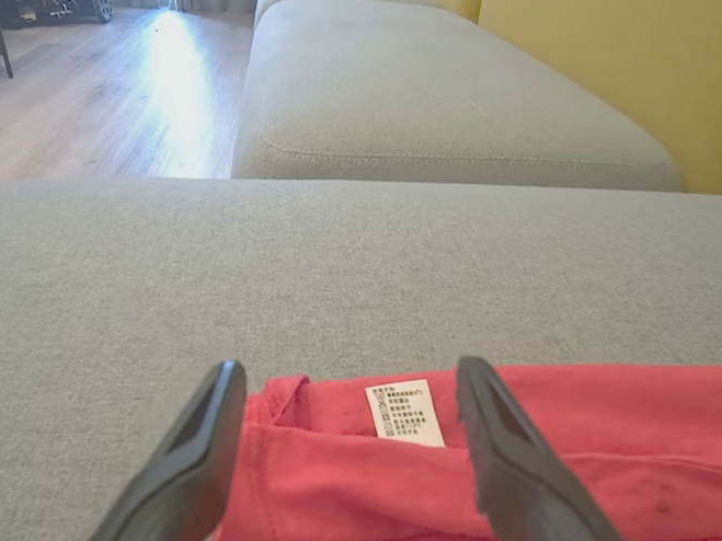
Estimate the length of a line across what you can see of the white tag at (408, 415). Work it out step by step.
Physical span ≈ 2.4 cm
Endpoints: (374, 425), (432, 409)
Span in the image = √((432 - 374)² + (425 - 409)²) = 60 px
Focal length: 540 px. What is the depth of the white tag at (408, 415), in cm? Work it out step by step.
Depth = focal length × physical span / span in the image = 540 × 2.4 / 60 = 21.6 cm
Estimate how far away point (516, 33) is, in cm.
122.3
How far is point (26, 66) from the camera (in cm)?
203.0
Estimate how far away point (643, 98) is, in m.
0.793
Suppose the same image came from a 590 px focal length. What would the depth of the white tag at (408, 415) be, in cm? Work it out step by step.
Depth = focal length × physical span / span in the image = 590 × 2.4 / 60 = 23.6 cm
